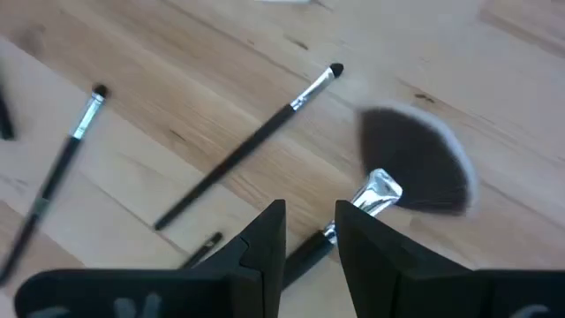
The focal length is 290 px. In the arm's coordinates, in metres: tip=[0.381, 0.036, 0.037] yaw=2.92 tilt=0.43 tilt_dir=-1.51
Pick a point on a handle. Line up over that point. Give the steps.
Handle: pixel (316, 247)
Spot straight below the gripper: (313, 197)
Gap right in the image ≈ 0.002 m
Gap up in the image ≈ -0.026 m
Image right, in the arm's axes = (cos(yaw), sin(yaw)) = (cos(2.92), sin(2.92)) = (-0.976, 0.220)
Image up, in the arm's axes = (-sin(yaw), cos(yaw)) = (-0.220, -0.976)
Move = gap right × image right + gap up × image up = 0.002 × (-0.976, 0.220) + (-0.026) × (-0.220, -0.976) = (0.004, 0.026) m
New position = tip + move = (0.381, 0.036) + (0.004, 0.026) = (0.385, 0.062) m
Distance to move = √(0.004² + 0.026²) = 0.026 m
Lined up before moving (within 0.02 m)? 0.026 ≥ 0.02, so no
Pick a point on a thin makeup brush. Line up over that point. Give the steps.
Thin makeup brush: pixel (94, 102)
Spot straight below the gripper: (313, 197)
Gap right in the image ≈ -0.138 m
Gap up in the image ≈ 0.057 m
Image right, in the arm's axes = (cos(yaw), sin(yaw)) = (cos(2.92), sin(2.92)) = (-0.976, 0.220)
Image up, in the arm's axes = (-sin(yaw), cos(yaw)) = (-0.220, -0.976)
Move = gap right × image right + gap up × image up = -0.138 × (-0.976, 0.220) + 0.057 × (-0.220, -0.976) = (0.122, -0.086) m
New position = tip + move = (0.381, 0.036) + (0.122, -0.086) = (0.503, -0.050) m
Distance to move = √(0.122² + (-0.086)²) = 0.149 m
Lined up before moving (within 0.02 m)? 0.149 ≥ 0.02, so no
